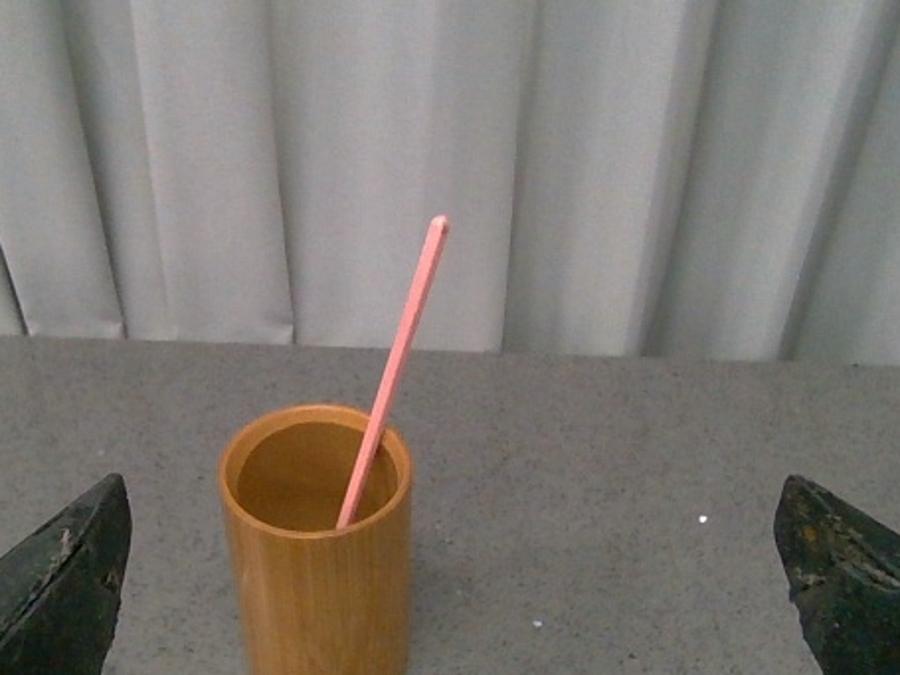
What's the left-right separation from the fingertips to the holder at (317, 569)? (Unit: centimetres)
left: 3.0 cm
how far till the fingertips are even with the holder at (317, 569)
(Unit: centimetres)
approx. 14.1 cm
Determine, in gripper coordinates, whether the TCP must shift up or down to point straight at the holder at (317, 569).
down
